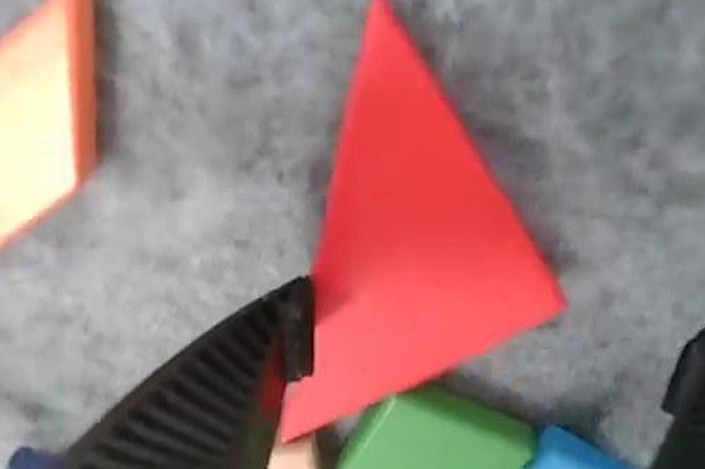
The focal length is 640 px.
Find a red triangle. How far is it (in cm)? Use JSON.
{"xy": [428, 273], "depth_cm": 12.1}
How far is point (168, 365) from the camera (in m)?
0.099
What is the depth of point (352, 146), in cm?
11.2
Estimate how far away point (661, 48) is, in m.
0.108
